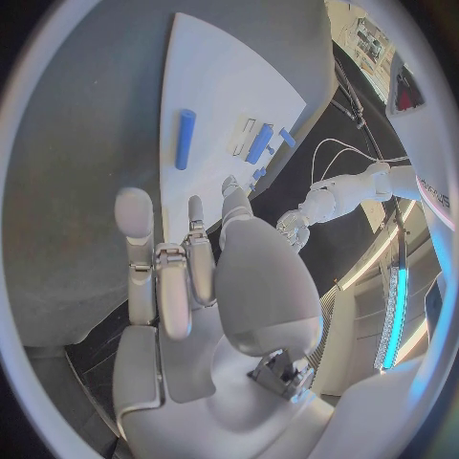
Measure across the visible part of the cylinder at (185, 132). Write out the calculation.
True span ≈ 4.9 cm
Edges: (182, 170), (188, 109)
Span in pixels = √((188 − 182)² + (170 − 109)²) = 61 px
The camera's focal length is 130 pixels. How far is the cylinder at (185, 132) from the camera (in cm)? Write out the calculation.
Distance from the camera = focal length × true span ÷ span in pixels = 130 × 4.9 ÷ 61 = 10.4 cm
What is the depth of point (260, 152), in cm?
20.3
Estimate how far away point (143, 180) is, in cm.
11.9
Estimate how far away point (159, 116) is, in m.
0.08
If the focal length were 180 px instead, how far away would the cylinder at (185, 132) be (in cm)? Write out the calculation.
Distance from the camera = focal length × true span ÷ span in pixels = 180 × 4.9 ÷ 61 = 14.5 cm
